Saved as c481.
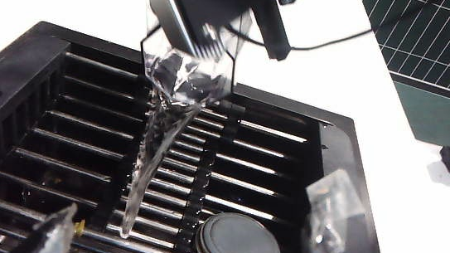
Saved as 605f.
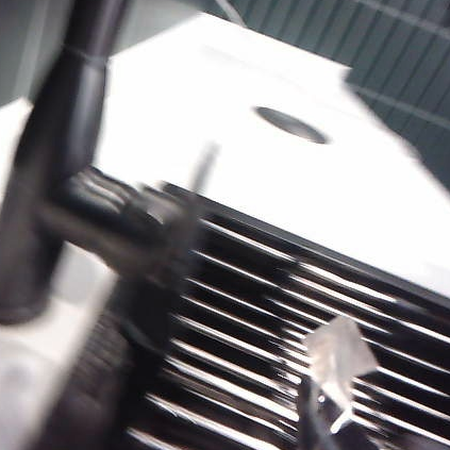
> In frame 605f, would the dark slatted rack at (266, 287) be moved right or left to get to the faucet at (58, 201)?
left
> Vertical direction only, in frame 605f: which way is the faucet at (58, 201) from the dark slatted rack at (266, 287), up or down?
up
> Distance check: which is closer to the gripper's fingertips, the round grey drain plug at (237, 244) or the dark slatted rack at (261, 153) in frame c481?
round grey drain plug
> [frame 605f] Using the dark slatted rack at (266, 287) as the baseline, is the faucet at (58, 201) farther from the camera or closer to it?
closer
